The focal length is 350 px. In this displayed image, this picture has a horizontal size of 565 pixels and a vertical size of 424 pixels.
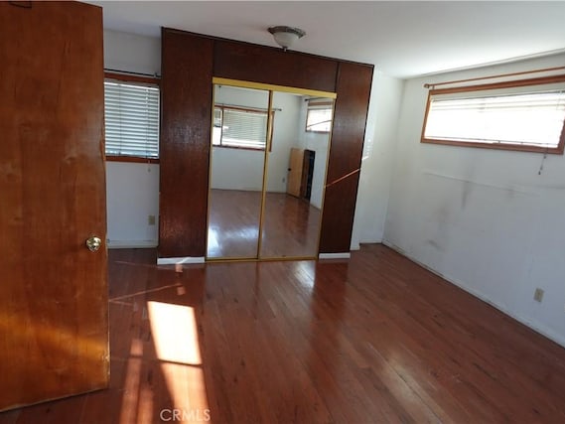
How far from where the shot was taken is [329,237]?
442cm

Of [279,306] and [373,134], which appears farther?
[373,134]

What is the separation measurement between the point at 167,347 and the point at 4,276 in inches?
43.3

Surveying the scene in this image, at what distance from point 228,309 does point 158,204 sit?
1688 mm

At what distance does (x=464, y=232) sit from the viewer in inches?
148

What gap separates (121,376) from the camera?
2.09 m

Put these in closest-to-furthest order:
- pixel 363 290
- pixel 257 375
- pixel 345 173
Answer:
pixel 257 375, pixel 363 290, pixel 345 173

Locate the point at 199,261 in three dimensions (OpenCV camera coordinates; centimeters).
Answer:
(-92, 55, 391)

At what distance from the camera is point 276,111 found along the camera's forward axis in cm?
384

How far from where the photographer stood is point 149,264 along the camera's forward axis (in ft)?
12.3

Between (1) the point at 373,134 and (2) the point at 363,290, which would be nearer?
(2) the point at 363,290

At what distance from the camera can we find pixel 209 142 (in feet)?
11.9

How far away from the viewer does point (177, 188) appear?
363 centimetres

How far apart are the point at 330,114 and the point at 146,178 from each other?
220 cm

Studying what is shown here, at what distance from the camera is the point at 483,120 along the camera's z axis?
358 cm

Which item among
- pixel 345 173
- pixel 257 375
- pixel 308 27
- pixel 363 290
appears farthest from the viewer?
pixel 345 173

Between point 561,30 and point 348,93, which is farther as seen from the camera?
point 348,93

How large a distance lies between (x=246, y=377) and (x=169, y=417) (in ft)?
1.62

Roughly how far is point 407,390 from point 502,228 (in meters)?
2.01

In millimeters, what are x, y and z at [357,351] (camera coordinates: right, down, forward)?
(548, 1007, 2532)

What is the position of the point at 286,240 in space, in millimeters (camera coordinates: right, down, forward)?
(52, 362, 4423)

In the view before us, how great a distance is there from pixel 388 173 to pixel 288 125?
1.81 metres

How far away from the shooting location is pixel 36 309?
1.72m
